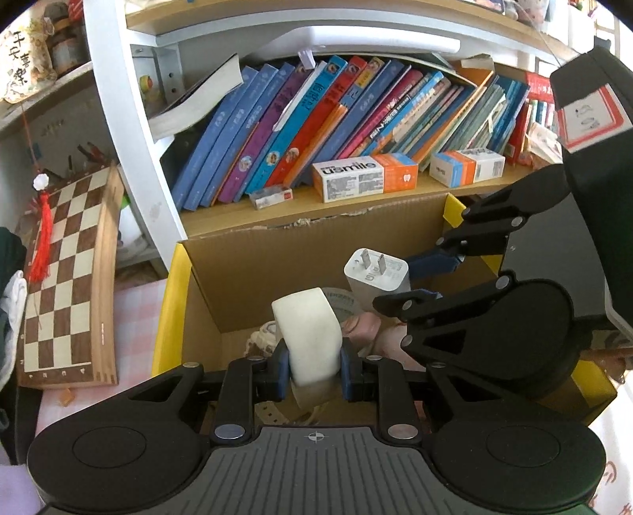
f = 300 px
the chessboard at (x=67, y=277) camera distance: 24.1 centimeters
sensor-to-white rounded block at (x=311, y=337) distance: 13.8 centimeters
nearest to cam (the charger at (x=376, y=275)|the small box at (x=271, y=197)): the charger
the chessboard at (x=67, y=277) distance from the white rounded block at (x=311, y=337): 29.4 centimeters
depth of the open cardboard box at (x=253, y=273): 24.7 centimeters
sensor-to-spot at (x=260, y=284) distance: 25.6 centimeters
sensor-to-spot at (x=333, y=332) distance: 14.1 centimeters
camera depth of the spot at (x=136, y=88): 21.8 centimeters
